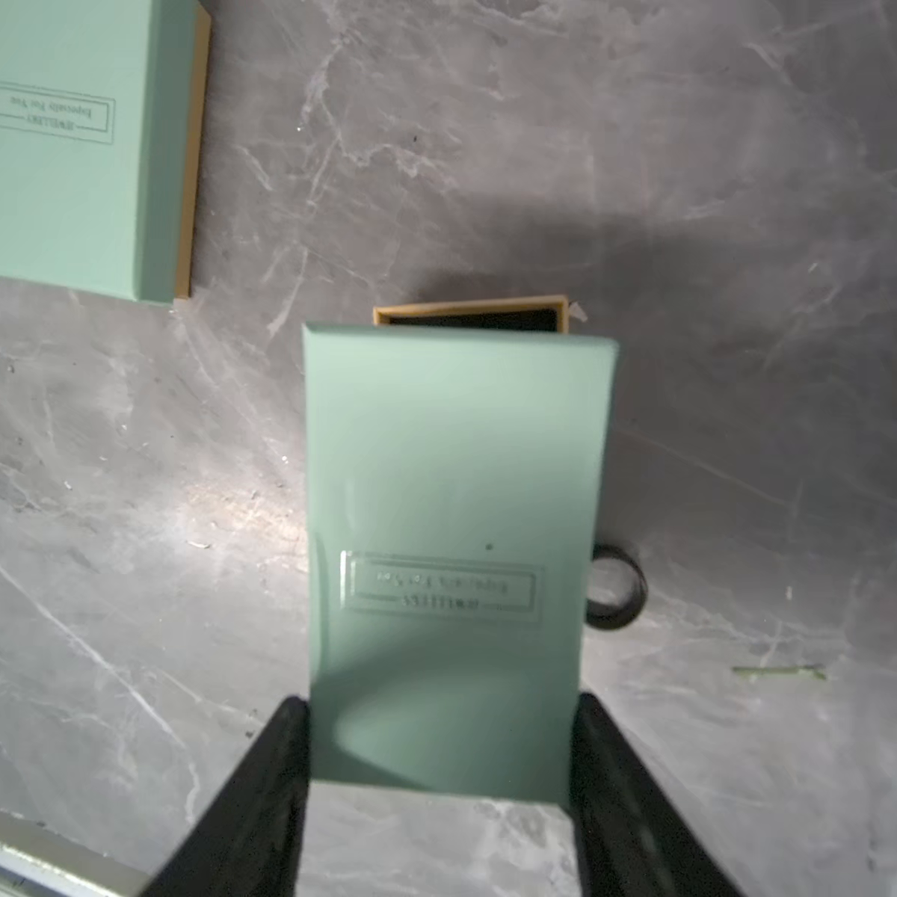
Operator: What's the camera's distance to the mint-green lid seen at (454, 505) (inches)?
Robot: 3.2 inches.
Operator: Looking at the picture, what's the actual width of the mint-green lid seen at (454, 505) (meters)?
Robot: 0.046 meters.
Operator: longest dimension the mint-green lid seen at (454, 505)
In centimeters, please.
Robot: 7.5 centimeters.
